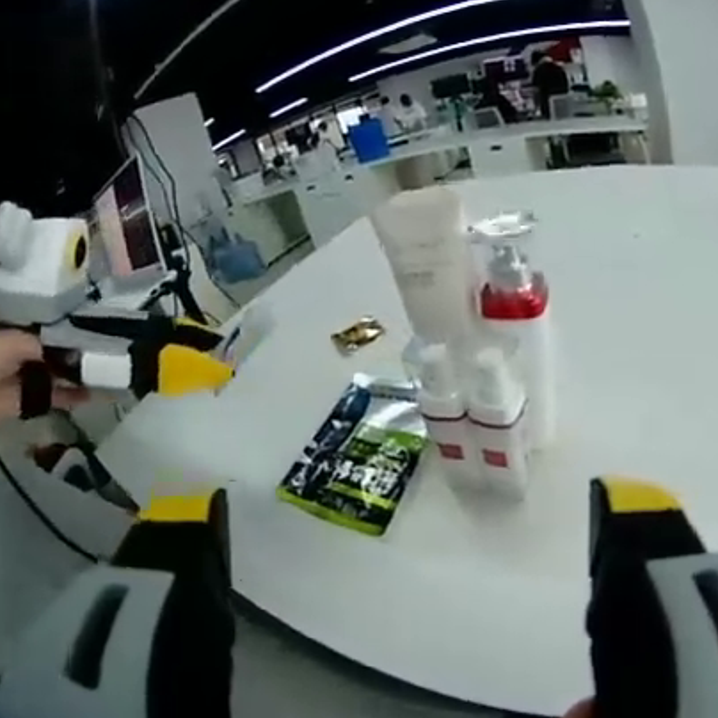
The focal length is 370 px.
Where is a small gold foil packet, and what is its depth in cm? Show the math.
Location: (359, 331)
Edges: (334, 347), (380, 324)
Span in the image = sqrt((380 - 334)^2 + (347 - 324)^2) = 51 px
Real span ≈ 6.7 cm
Depth = focal length * real span / span in the image = 370 * 6.7 / 51 = 48.6 cm
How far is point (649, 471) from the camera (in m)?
0.203
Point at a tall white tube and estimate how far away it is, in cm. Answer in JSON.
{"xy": [427, 272], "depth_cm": 21.9}
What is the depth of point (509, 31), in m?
3.935
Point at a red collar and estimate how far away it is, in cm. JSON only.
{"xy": [514, 303], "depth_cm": 19.8}
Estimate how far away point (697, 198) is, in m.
0.576
